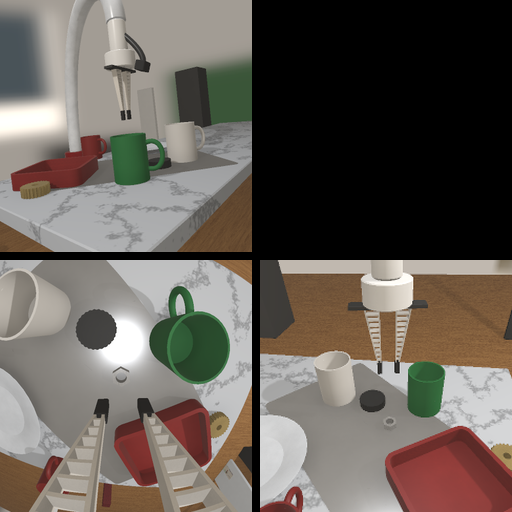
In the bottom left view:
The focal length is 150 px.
> what move, relative to the hand itself, reaches the plate near x=3, y=410
Reply in plain English.
Seen from the gripper's frame, the fingertips reach the plate near x=3, y=410 by moving 0.26 meters to the left, 0.08 meters down and 0.13 meters forward.
> For the gear near x=220, y=421, what's the left/right correction for the gripper? Reply in plain English.
The arm's lateral step to align the jaws with the gear near x=220, y=421 is 0.20 meters to the right.
> What's the forward offset of the gear near x=220, y=421 from the fingertips along the tool axis? Reply in plain English.
Along where the gripper points, the separation between its tips and the gear near x=220, y=421 is 0.11 meters.
> What distance is the tray near x=183, y=430 from the camera at? Reply in plain English.
The depth of the tray near x=183, y=430 is 0.28 meters.
> To center the tray near x=183, y=430 on the gripper's axis, what sideways and vertical motion is required? Reply in plain English.
To center the tray near x=183, y=430 on the tool axis, the gripper moves 0.12 meters to the right and 0.13 meters down.
